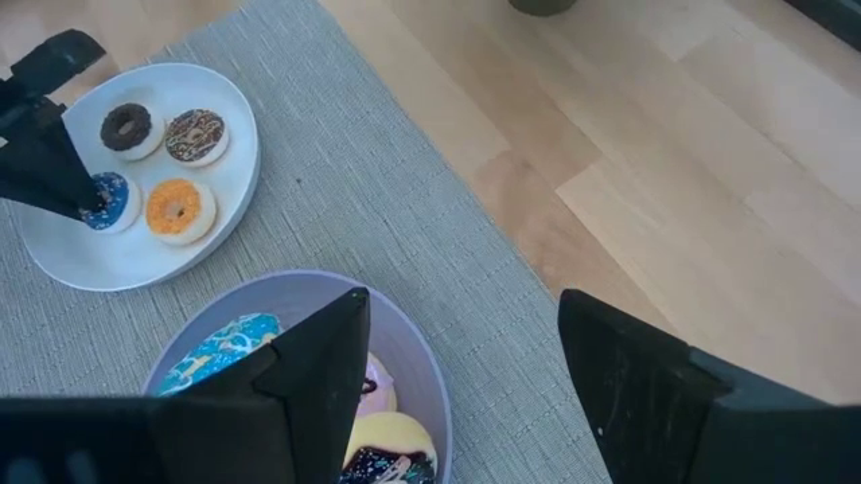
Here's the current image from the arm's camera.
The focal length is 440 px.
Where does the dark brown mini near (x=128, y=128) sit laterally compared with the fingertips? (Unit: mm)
Left: 261 millimeters.
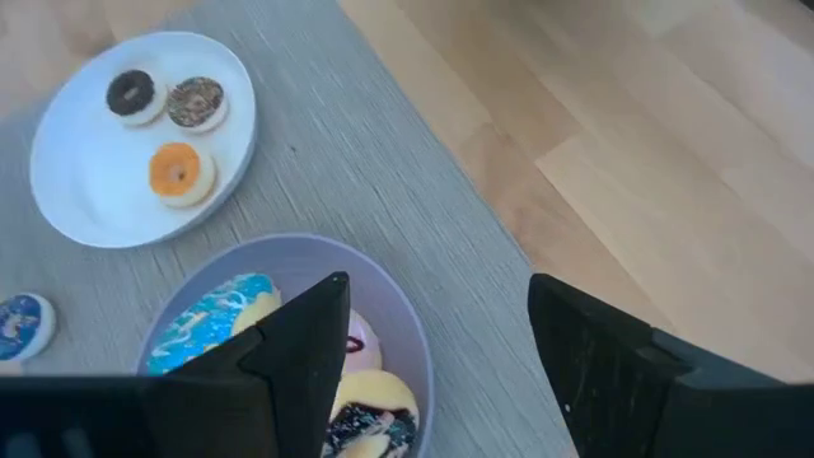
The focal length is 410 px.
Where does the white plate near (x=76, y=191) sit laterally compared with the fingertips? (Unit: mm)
Left: 292 millimeters.
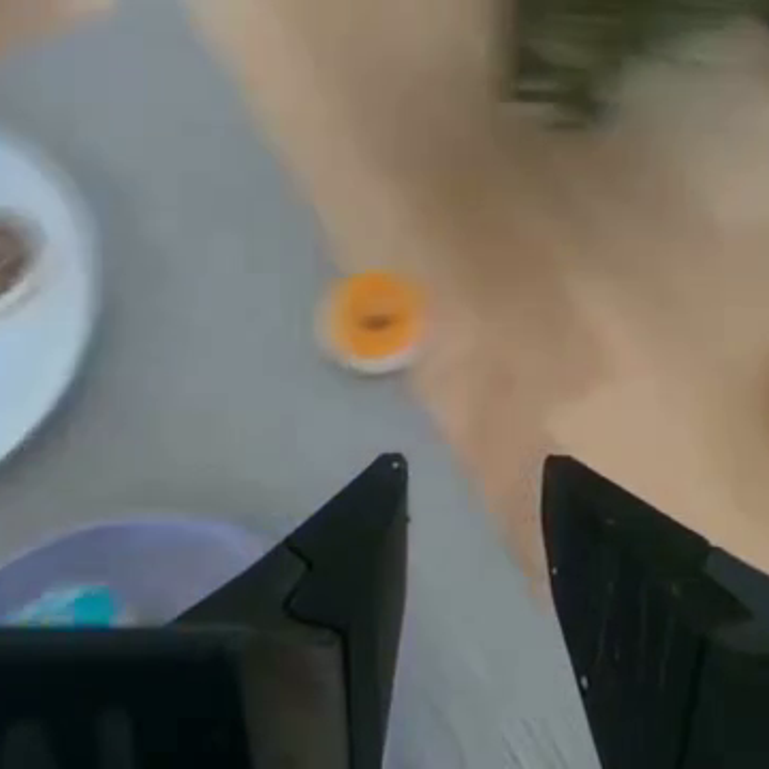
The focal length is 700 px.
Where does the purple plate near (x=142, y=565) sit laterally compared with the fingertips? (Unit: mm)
Left: 130 millimeters.
